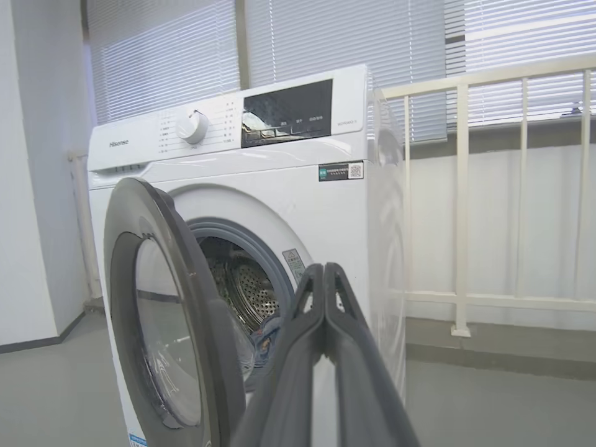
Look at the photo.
Input: How much more distant from the viewpoint is the spot at pixel (513, 346) than the spot at pixel (545, 429)? I need it in m.
Output: Around 0.29 m.
Input: What's the range from the camera to the spot at pixel (472, 54)? I need it in m.
Output: Around 1.00 m.
Input: Please tell me the depth of the spot at pixel (429, 158) as seen from the camera. I need it in m.
Output: Around 1.17 m.
Input: Depth check: which is nearer the camera, the spot at pixel (534, 74) or the spot at pixel (244, 211)?
Output: The spot at pixel (244, 211).
